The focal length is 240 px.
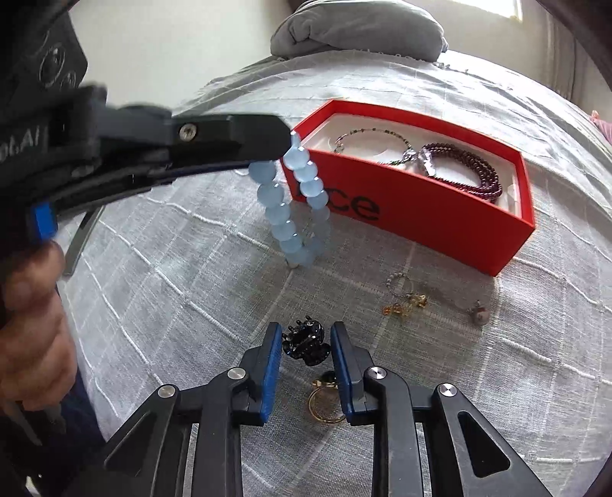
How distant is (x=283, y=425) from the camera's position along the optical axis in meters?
0.114

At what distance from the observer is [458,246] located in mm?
130

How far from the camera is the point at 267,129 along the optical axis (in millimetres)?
70

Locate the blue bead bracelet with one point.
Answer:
(295, 203)

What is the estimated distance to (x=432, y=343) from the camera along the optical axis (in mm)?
120

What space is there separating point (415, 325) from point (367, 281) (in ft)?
0.138

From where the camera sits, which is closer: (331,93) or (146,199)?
(146,199)

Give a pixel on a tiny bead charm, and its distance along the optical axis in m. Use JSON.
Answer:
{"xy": [478, 312], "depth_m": 0.118}

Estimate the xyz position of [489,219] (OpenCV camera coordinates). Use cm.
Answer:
(9.9, -2.7, 9.9)

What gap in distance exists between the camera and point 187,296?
0.173 meters

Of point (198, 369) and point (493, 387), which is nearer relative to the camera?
point (493, 387)

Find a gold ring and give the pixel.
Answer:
(325, 405)

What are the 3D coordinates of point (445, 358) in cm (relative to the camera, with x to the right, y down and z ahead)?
(8.1, 5.2, 11.4)

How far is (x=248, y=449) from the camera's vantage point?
109 mm

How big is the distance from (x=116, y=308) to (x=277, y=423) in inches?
8.12

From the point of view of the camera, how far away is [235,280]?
0.172m

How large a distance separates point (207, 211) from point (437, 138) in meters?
0.223

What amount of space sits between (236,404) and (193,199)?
238 millimetres

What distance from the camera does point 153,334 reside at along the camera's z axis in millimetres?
163
